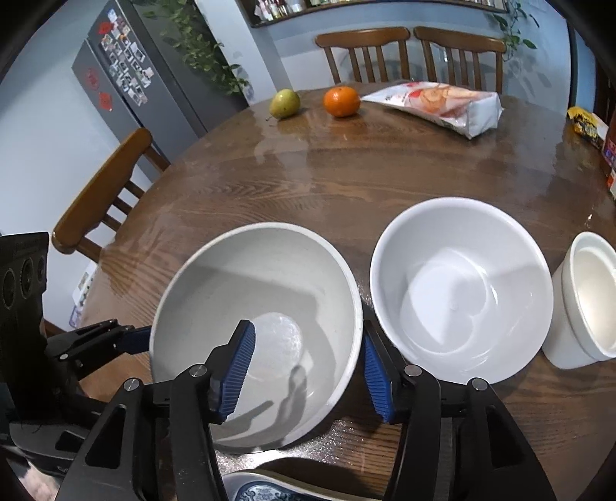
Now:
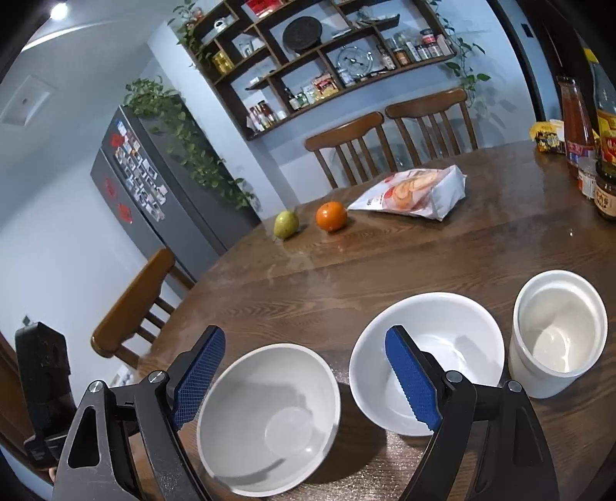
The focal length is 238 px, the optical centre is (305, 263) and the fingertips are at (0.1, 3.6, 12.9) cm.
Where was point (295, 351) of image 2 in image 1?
[296, 236]
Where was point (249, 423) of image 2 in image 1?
[220, 326]
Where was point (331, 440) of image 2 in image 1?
[349, 375]
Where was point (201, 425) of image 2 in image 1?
[159, 322]
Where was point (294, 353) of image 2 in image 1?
[293, 239]
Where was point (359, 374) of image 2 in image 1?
[382, 280]
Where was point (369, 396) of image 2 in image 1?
[390, 310]
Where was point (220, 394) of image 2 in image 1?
[186, 285]
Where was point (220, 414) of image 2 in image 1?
[184, 309]
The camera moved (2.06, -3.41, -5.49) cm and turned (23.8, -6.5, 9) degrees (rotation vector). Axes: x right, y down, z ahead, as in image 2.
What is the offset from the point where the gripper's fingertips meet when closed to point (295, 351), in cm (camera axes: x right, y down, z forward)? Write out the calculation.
In image 1: (296, 236)
Lens distortion: small
Without the rotation = (296, 236) rotated by (-23.8, 6.5, -9) degrees = (327, 337)
Disparity in x = 327 - 295 = 32 px
Pixels from centre = 327 - 305 = 22 px
Depth = (focal length * move right - pixels from centre * move ahead) / disparity = (238 * 2.06 - 22 * (-5.49)) / 32 = (490.28 - (-120.78)) / 32 = 611.06 / 32 = 19.1 cm
Right of the camera ≈ -0.8 cm
Down from the camera ≈ 7.4 cm
Offset = (right, down, depth) - fingertips = (-0.8, 7.4, 19.1) - (0.1, 3.6, 12.9) = (-0.9, 3.8, 6.2) cm
Between the fingers? no
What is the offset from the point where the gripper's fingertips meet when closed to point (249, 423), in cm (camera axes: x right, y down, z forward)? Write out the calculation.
In image 1: (220, 326)
Lens distortion: too large to triangulate
Estimated depth ≈ 19.7 cm
Right of the camera ≈ -5.7 cm
Down from the camera ≈ 16.2 cm
Offset = (right, down, depth) - fingertips = (-5.7, 16.2, 19.7) - (0.1, 3.6, 12.9) = (-5.8, 12.6, 6.8) cm
Between the fingers? no
